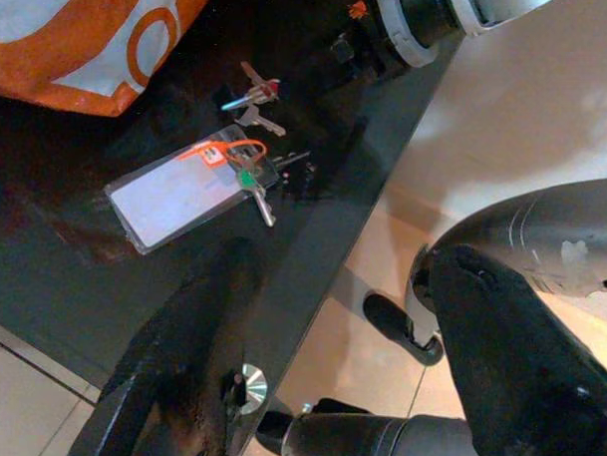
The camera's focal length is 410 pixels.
Input: For this image, determine the depth of the point at column 66, row 10. Give it in centimeters. Round it.
Output: 24 centimeters
Input: What distance separates the point at column 475, row 298 from the point at column 247, row 124 (centimeters)? Round it.
Output: 28 centimeters
Input: How far apart are the point at column 66, row 10 and the point at column 366, row 358 in real space, point to point (centimeters)? Round it.
Output: 74 centimeters
Input: whats closer to the camera the point at column 475, row 298 or the point at column 48, row 100
Output: the point at column 475, row 298
